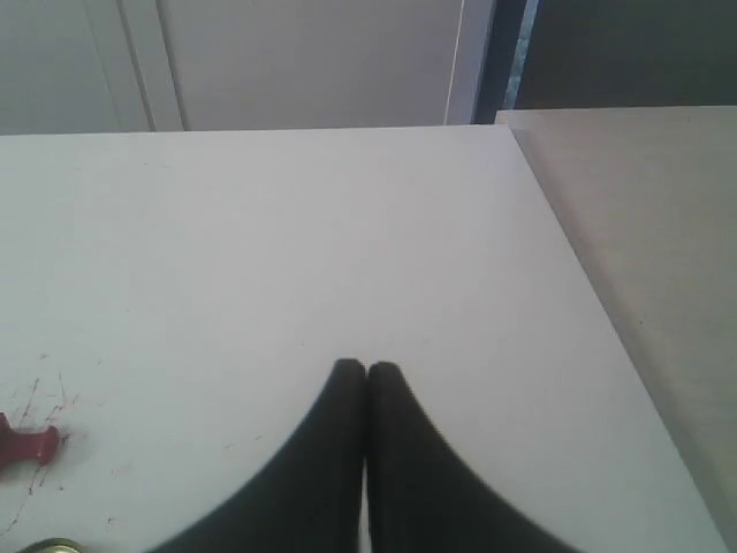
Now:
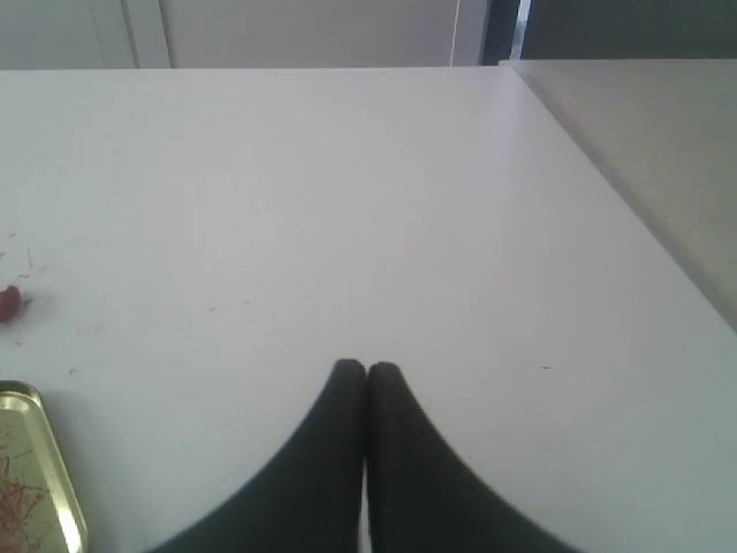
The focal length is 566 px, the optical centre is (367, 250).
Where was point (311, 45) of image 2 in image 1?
[308, 79]
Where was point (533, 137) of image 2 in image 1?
[524, 220]
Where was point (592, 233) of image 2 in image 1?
[574, 346]
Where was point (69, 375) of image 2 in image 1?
[111, 523]
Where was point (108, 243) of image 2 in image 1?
[131, 364]
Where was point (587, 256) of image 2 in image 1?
[569, 375]
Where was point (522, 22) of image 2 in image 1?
[517, 56]
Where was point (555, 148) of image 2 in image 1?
[544, 235]
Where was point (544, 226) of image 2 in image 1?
[530, 338]
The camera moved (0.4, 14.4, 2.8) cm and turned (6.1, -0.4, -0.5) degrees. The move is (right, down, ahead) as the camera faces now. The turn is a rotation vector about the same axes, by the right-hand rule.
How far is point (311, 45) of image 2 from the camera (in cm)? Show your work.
Match in image 1: (308, 79)
Lens distortion: small
Without the rotation = (308, 79) rotated by (-6.1, 0.4, 0.5) degrees = (315, 143)
Disparity in y = 143 − 45 = 98 px
Pixels from centre = 143 − 250 = -107 px
Depth = (focal length × move down − pixels from centre × move ahead) / disparity = (566 × 14.4 − (-107) × 2.8) / 98 = (8150.4 − (-299.6)) / 98 = 8450 / 98 = 86.2 cm
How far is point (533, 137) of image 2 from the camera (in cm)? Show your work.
Match in image 1: (524, 220)
Lens distortion: small
Without the rotation = (524, 220) rotated by (-6.1, 0.4, 0.5) degrees = (528, 282)
Disparity in y = 282 − 137 = 145 px
Pixels from centre = 282 − 250 = 32 px
Depth = (focal length × move down − pixels from centre × move ahead) / disparity = (566 × 14.4 − 32 × 2.8) / 145 = (8150.4 − 89.6) / 145 = 8060.8 / 145 = 55.6 cm
